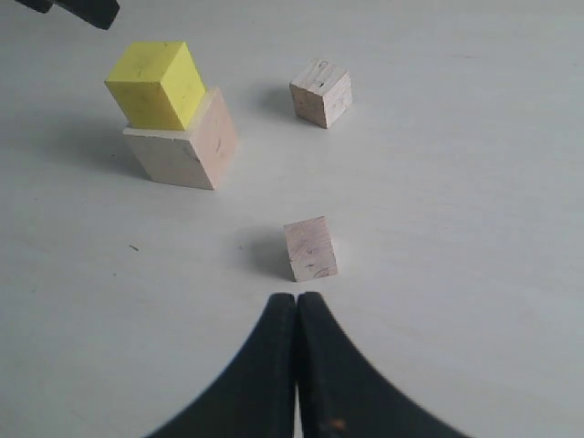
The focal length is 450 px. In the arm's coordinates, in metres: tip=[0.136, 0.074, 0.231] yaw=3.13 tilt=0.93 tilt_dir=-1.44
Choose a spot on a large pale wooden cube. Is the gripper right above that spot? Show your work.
Large pale wooden cube: pixel (192, 157)
Where the gripper would land: (350, 430)
Gap right in the picture ≈ -0.142 m
Gap up in the picture ≈ 0.245 m
Picture right, in the arm's axes = (cos(yaw), sin(yaw)) = (cos(3.13), sin(3.13)) = (-1.000, 0.012)
Picture up, in the arm's axes = (-sin(yaw), cos(yaw)) = (-0.012, -1.000)
Move = gap right · picture right + gap up · picture up = -0.142 · (-1.000, 0.012) + 0.245 · (-0.012, -1.000) = (0.139, -0.247) m
Goal = tip + move = (0.136, 0.074) + (0.139, -0.247) = (0.275, -0.173) m
Distance to move = √(0.139² + (-0.247)²) = 0.283 m
Lined up (within 0.02 m)? 0.283 ≥ 0.02, so no
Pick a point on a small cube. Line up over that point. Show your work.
Small cube: pixel (321, 88)
Where the gripper would land: (350, 430)
Gap right in the picture ≈ -0.008 m
Gap up in the picture ≈ 0.330 m
Picture right, in the arm's axes = (cos(yaw), sin(yaw)) = (cos(3.13), sin(3.13)) = (-1.000, 0.012)
Picture up, in the arm's axes = (-sin(yaw), cos(yaw)) = (-0.012, -1.000)
Move = gap right · picture right + gap up · picture up = -0.008 · (-1.000, 0.012) + 0.330 · (-0.012, -1.000) = (0.004, -0.330) m
Goal = tip + move = (0.136, 0.074) + (0.004, -0.330) = (0.140, -0.256) m
Distance to move = √(0.004² + (-0.330)²) = 0.330 m
Lined up already (within 0.02 m)? 0.330 ≥ 0.02, so no
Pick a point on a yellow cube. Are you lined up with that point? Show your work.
Yellow cube: pixel (155, 84)
Where the gripper would land: (350, 430)
Gap right in the picture ≈ -0.148 m
Gap up in the picture ≈ 0.265 m
Picture right, in the arm's axes = (cos(yaw), sin(yaw)) = (cos(3.13), sin(3.13)) = (-1.000, 0.012)
Picture up, in the arm's axes = (-sin(yaw), cos(yaw)) = (-0.012, -1.000)
Move = gap right · picture right + gap up · picture up = -0.148 · (-1.000, 0.012) + 0.265 · (-0.012, -1.000) = (0.145, -0.267) m
Goal = tip + move = (0.136, 0.074) + (0.145, -0.267) = (0.281, -0.193) m
Distance to move = √(0.145² + (-0.267)²) = 0.304 m
Lined up (within 0.02 m)? 0.304 ≥ 0.02, so no
